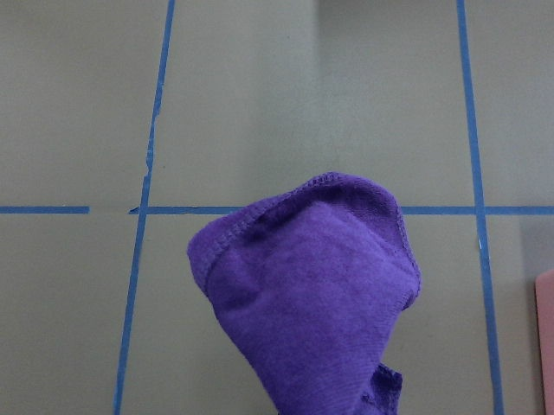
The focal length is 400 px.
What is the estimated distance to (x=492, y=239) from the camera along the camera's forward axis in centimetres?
44.6

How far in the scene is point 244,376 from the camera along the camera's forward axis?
43.6 centimetres

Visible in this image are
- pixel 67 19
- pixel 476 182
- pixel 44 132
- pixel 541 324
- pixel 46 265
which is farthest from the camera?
pixel 67 19

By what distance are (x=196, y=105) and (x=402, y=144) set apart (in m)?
0.270

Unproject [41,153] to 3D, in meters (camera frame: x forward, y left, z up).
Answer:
(0.536, 0.318, 0.071)

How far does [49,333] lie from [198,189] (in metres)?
0.243

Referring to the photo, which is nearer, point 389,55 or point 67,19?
point 389,55

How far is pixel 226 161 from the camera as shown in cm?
50.5

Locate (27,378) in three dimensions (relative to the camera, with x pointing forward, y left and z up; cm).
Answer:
(46.0, 29.0, -19.9)

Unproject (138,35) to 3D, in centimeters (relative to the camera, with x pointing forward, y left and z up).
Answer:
(56.9, 19.9, 24.4)

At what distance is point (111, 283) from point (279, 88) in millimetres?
321

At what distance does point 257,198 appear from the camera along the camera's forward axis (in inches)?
19.21

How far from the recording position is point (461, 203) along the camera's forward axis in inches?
18.09

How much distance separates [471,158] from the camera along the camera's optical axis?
47.2 cm

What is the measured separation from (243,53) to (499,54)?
32.8 centimetres

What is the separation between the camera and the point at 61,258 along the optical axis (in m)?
0.494

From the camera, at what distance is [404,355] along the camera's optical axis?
0.425 meters

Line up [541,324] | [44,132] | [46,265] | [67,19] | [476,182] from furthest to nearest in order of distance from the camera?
[67,19] > [44,132] > [46,265] > [476,182] > [541,324]

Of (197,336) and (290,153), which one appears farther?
(290,153)

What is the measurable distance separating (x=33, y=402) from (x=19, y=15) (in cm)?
54.7

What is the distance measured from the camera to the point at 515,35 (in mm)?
506

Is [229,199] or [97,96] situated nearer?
[229,199]
